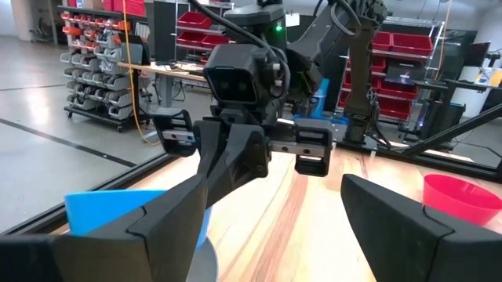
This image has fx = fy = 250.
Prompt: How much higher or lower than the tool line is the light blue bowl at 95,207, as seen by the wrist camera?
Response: down 3.7 centimeters

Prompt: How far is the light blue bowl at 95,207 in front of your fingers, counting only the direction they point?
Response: 3.9 centimeters

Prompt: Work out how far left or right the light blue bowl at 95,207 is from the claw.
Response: left 11.0 centimeters

